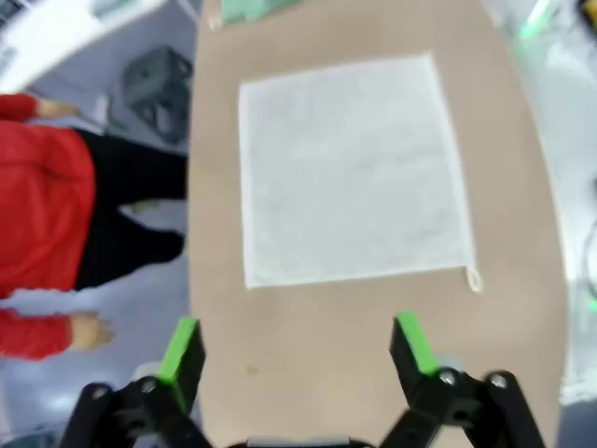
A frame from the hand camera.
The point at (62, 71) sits 211.6cm from the camera.
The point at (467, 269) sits 44.0cm from the camera.
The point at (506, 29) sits 60.4cm from the camera.
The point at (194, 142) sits 58.0cm from the camera.
